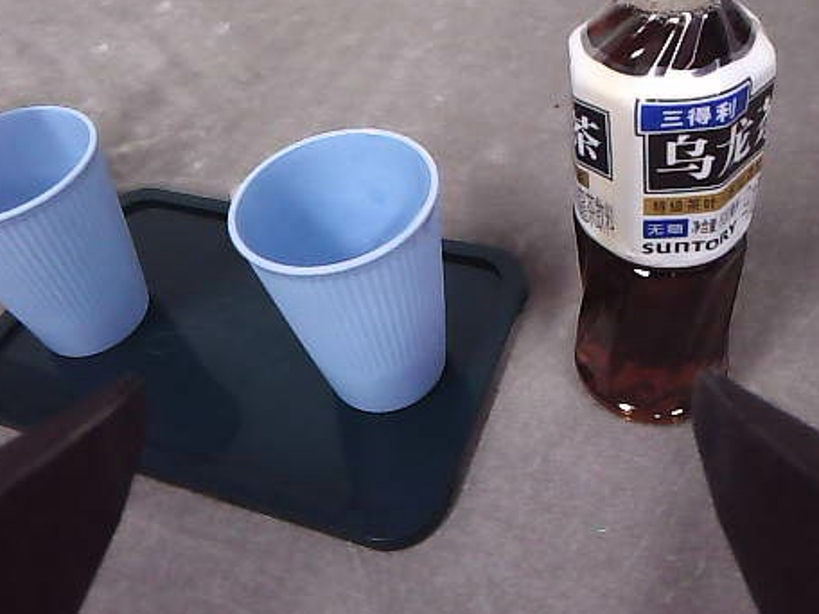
is the tray @ x=250, y=431 left or right of the bottle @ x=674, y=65 in this picture?
A. right
B. left
-> B.
If the robot picked up the tray @ x=250, y=431 and set it down at the bottle, would the object move farther from the camera or closer to the camera?
A. closer
B. farther
-> A.
Which direction in the image, down or up, should the tray @ x=250, y=431 be moved toward the bottle?
A. down
B. up
-> B.
